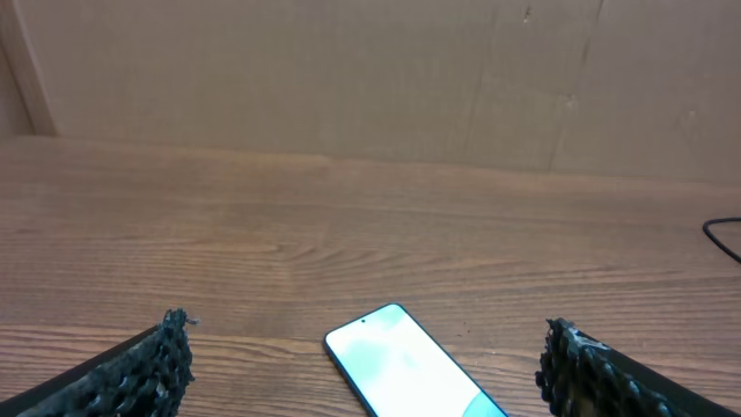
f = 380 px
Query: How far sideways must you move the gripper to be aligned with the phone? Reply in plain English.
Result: That's 2.7 centimetres right.
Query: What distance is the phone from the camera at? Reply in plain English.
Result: 26.6 centimetres, roughly.
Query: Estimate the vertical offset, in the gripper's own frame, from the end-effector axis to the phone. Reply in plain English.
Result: Roughly 15.4 centimetres down.
